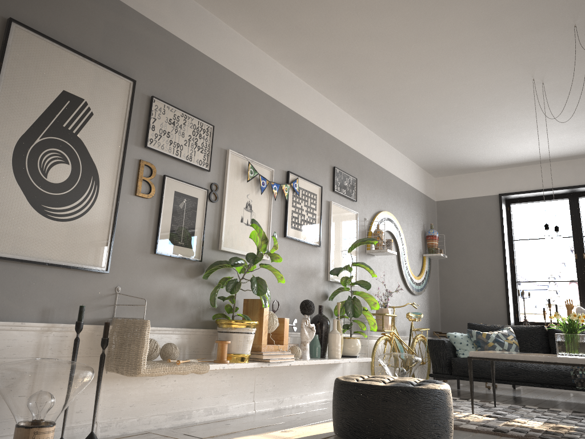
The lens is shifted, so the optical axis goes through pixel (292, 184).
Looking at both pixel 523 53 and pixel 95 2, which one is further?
pixel 523 53

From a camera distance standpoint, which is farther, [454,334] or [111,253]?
[454,334]

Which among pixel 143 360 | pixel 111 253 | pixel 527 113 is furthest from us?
pixel 527 113

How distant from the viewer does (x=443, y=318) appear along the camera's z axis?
7.33 metres

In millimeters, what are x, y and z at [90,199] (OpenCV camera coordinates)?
(-1159, 85, 2901)

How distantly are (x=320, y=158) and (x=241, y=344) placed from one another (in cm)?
227

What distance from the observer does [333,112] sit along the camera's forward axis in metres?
5.47

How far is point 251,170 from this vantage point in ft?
13.4

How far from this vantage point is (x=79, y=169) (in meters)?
2.87

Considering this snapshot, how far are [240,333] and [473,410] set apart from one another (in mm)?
2137

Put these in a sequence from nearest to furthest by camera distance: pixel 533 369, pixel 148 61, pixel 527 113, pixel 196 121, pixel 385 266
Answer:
1. pixel 148 61
2. pixel 196 121
3. pixel 533 369
4. pixel 527 113
5. pixel 385 266

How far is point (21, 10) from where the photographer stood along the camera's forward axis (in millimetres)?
2725

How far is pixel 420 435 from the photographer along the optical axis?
2787 mm

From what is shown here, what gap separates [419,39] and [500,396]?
4.03 m

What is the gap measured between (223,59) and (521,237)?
36.4 m

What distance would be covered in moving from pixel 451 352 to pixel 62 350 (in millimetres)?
4328

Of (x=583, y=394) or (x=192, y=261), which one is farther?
(x=583, y=394)

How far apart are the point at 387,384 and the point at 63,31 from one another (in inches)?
109

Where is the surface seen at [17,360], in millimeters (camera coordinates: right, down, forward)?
(-1254, 802, 2305)

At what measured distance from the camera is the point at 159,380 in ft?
10.4

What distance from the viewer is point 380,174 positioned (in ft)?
20.6

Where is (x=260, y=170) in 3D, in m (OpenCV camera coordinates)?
(-0.27, -0.13, 4.25)

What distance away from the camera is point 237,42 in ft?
13.9
